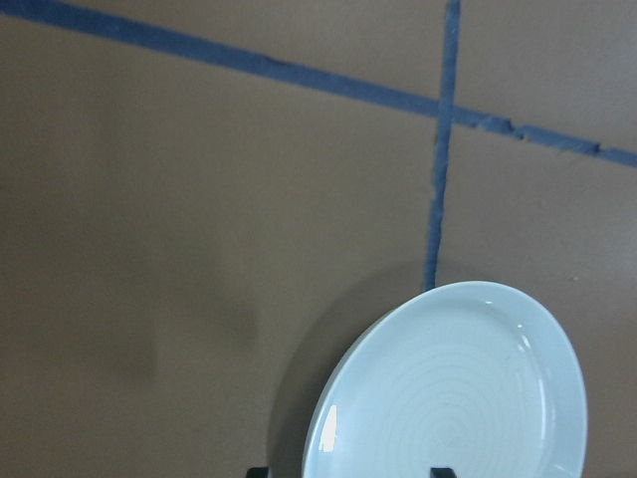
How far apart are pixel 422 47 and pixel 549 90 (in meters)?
0.095

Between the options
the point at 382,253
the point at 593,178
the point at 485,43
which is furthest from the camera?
the point at 593,178

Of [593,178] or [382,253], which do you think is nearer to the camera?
[382,253]

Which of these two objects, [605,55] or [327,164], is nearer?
[327,164]

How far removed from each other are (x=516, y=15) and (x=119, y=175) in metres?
0.237

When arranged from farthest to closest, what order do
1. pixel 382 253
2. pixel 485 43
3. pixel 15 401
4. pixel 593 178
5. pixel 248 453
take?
pixel 593 178 > pixel 485 43 > pixel 382 253 > pixel 248 453 > pixel 15 401

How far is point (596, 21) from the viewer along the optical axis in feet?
0.974

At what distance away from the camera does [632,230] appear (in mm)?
319

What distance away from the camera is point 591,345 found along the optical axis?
306 millimetres

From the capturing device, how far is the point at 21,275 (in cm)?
17.5

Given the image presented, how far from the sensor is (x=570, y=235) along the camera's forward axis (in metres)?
0.294

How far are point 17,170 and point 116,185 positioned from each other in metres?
0.035

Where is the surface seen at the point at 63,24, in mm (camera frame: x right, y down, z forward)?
(-98, -83, 177)

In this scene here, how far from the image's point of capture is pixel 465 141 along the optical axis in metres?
0.258

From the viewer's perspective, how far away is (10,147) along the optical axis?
172 millimetres

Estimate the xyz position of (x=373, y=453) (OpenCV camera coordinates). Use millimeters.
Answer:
(28, 107, 233)

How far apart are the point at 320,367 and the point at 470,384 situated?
0.091m

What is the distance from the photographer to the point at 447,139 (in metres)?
0.253

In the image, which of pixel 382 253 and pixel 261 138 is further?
pixel 382 253

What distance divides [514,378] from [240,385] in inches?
6.40

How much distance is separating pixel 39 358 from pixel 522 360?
24.8cm

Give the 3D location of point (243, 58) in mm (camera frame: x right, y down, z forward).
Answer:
(-33, -81, 206)

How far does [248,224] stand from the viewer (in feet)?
0.687
